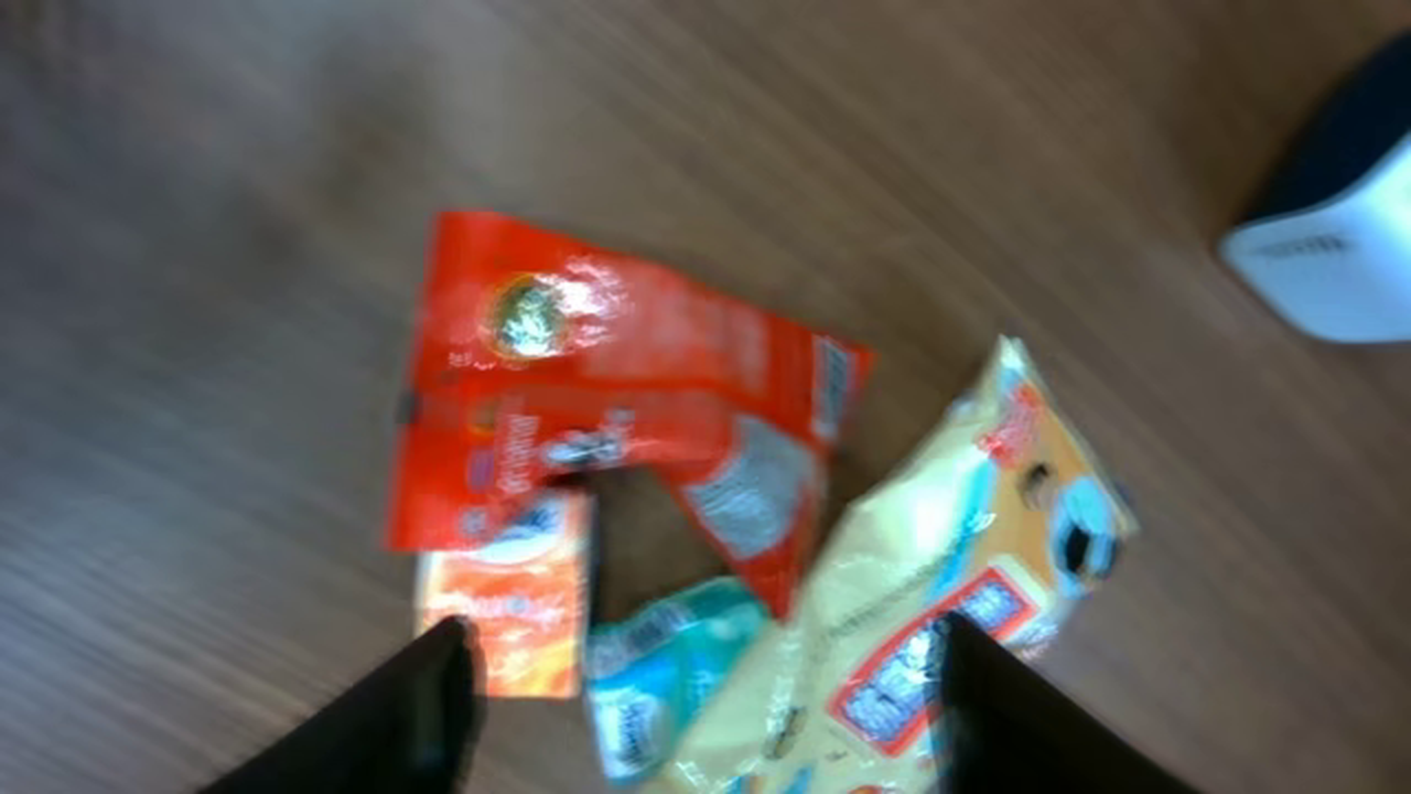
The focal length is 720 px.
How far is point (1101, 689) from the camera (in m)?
0.341
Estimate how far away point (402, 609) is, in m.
0.258
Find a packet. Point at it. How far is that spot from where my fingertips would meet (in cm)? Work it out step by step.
Where the fingertips would meet: pixel (699, 651), depth ≈ 9.5 cm
Packet: pixel (512, 585), depth ≈ 23.7 cm
Forward = object depth - fingertip depth = 23.7 - 9.5 = 14.2 cm
Right of the fingertips ≈ -6.3 cm
Down from the fingertips ≈ 2.8 cm
Total distance = √(forward² + right² + down²) = √(14.2² + (-6.3)² + 2.8²) = 15.8 cm
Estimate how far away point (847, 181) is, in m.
0.276
